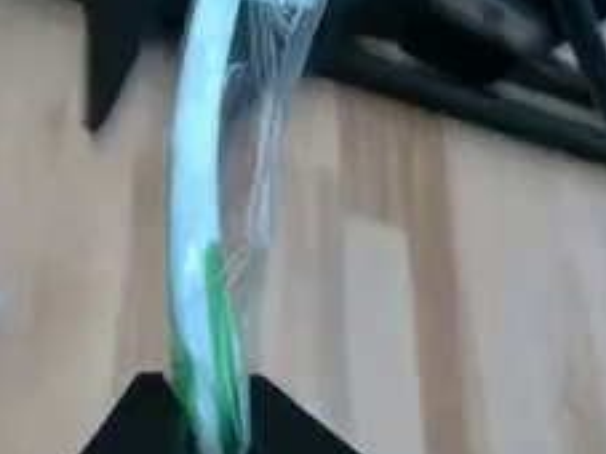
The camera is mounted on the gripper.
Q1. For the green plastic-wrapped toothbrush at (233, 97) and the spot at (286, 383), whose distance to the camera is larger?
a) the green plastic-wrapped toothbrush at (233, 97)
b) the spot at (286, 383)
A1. b

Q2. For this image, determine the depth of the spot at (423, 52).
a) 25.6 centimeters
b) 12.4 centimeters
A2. a

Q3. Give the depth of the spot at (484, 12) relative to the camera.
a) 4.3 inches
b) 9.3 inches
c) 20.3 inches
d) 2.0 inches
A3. b

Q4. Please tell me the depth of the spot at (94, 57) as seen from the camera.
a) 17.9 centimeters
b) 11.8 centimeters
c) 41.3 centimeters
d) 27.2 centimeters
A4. a

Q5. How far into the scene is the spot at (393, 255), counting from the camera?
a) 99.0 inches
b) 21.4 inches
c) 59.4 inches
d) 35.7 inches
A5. b

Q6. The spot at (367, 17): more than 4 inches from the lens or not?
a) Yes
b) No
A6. a

